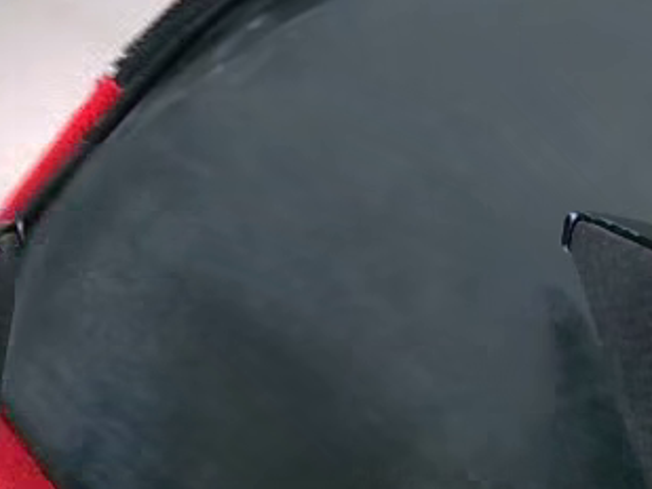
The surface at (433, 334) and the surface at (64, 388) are 5.4 centimetres apart.
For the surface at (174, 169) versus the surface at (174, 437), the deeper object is the surface at (174, 169).
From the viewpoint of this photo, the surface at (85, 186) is 13.9 centimetres away.
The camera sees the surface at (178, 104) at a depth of 13.5 centimetres.
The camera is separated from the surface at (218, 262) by 12.9 centimetres.
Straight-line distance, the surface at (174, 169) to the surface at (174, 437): 4.4 centimetres.
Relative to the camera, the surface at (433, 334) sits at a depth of 12.1 centimetres.
